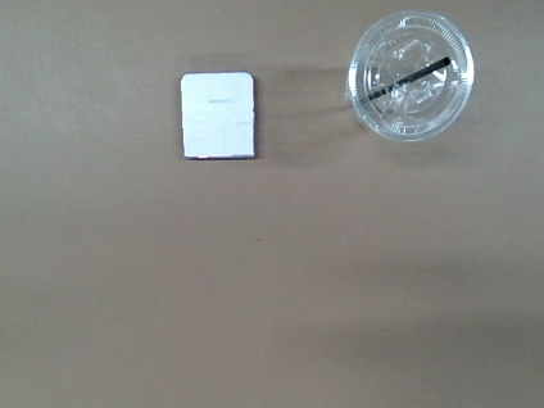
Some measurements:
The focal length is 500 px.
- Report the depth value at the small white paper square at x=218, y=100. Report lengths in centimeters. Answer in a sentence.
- From where the picture was taken, the small white paper square at x=218, y=100 is about 50.8 cm away.
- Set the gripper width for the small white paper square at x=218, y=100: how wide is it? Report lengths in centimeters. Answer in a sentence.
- In reality, the small white paper square at x=218, y=100 is 7.3 cm wide.
